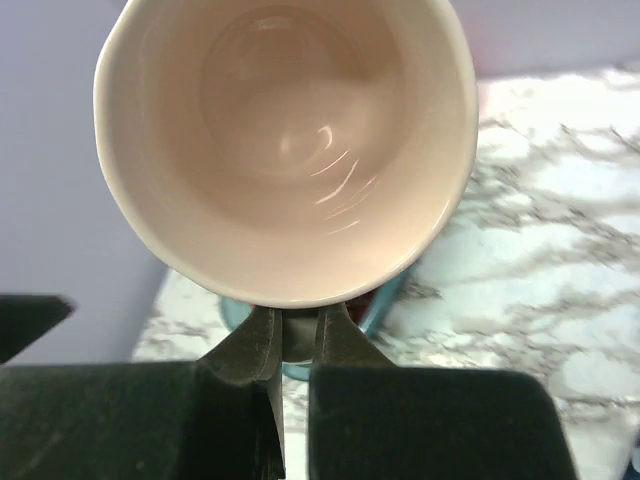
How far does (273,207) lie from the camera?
137 mm

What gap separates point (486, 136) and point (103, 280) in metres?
0.69

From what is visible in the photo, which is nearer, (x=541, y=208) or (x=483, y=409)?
(x=483, y=409)

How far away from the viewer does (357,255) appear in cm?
11.6

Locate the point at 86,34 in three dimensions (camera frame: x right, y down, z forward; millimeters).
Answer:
(-400, -352, 657)

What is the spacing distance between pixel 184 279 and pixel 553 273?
61.9cm

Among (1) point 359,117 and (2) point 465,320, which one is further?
(2) point 465,320

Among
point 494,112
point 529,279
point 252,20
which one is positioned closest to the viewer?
point 252,20

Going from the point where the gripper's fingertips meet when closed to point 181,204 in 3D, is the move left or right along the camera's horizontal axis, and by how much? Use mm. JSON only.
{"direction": "left", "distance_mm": 36}

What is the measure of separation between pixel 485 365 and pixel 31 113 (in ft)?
2.44

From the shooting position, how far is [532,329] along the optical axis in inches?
16.46

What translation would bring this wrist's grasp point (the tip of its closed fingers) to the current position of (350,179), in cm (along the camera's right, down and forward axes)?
(1.6, -4.2, -1.0)

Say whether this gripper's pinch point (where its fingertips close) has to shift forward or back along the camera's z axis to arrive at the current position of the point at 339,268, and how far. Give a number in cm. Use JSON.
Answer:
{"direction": "back", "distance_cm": 3.5}

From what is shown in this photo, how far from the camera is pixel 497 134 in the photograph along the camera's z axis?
1.743ft

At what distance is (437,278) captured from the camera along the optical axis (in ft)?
1.63

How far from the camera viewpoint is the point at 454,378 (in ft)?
0.11

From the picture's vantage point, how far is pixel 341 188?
13.9 centimetres

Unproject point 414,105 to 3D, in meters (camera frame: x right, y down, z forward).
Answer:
(0.028, -0.041, 0.117)

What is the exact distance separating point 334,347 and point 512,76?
59.7cm

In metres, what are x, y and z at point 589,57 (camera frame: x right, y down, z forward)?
(0.334, -0.231, 0.486)

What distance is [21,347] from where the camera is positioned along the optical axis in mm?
225

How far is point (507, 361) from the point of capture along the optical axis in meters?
0.42

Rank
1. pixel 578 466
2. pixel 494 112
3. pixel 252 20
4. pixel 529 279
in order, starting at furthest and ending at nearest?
pixel 494 112 → pixel 529 279 → pixel 578 466 → pixel 252 20

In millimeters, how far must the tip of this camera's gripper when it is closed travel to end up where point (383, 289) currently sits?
298

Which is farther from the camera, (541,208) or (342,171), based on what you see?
(541,208)

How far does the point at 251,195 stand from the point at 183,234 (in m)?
0.04

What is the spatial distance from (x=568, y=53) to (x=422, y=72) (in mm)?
514
